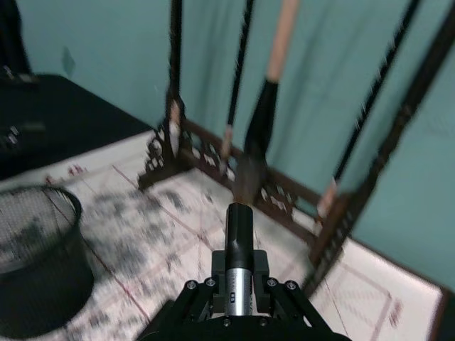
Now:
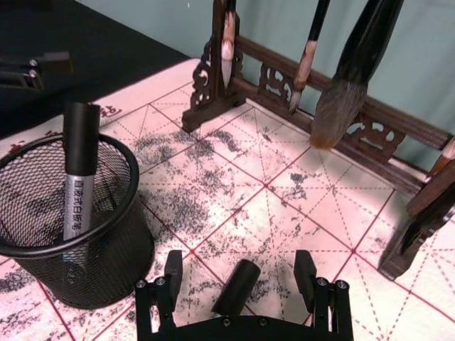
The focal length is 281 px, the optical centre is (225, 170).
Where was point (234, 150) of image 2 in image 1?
[179, 207]
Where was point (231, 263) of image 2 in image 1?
[159, 303]
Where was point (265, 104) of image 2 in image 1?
[206, 171]
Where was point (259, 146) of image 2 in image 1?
[201, 205]
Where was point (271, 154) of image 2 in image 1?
[209, 211]
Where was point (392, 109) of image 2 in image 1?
[287, 177]
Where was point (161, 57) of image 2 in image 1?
[127, 128]
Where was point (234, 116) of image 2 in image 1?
[184, 179]
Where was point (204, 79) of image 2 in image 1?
[158, 150]
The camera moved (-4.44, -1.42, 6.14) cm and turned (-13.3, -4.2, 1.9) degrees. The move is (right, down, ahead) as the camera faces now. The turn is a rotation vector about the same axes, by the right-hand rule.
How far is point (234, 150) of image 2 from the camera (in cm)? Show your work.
In image 1: (179, 207)
Lens distortion: small
Without the rotation = (179, 207) rotated by (13.3, 4.2, -1.9) degrees = (200, 143)
Parallax in x = 200 - 234 = -34 px
Pixels from centre = 200 - 225 = -25 px
Depth = (focal length · move right - pixels from centre · move ahead) / parallax = (281 · (-4.44) - (-25) · 6.14) / (-34) = (-1247.64 - (-153.5)) / (-34) = -1094.14 / (-34) = 32.2 cm
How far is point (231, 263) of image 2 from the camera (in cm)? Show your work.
In image 1: (159, 303)
Lens distortion: small
Without the rotation = (159, 303) rotated by (13.3, 4.2, -1.9) degrees = (188, 230)
Parallax in x = 188 - 231 = -43 px
Pixels from centre = 188 - 225 = -37 px
Depth = (focal length · move right - pixels from centre · move ahead) / parallax = (281 · (-4.44) - (-37) · 6.14) / (-43) = (-1247.64 - (-227.18)) / (-43) = -1020.46 / (-43) = 23.7 cm
